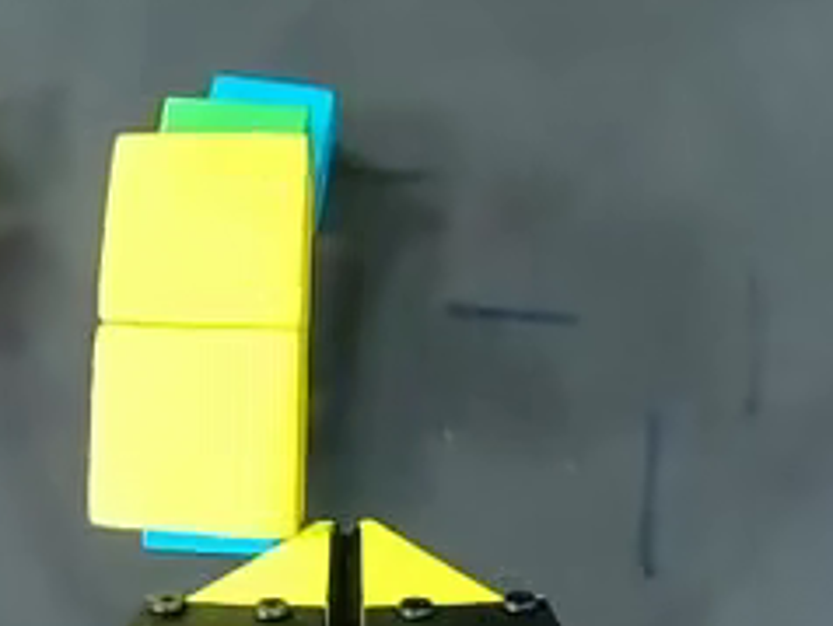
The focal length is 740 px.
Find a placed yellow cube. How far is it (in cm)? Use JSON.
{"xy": [204, 232], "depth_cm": 10.5}
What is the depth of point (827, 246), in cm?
20.4
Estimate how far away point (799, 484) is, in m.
0.19
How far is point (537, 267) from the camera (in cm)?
19.8
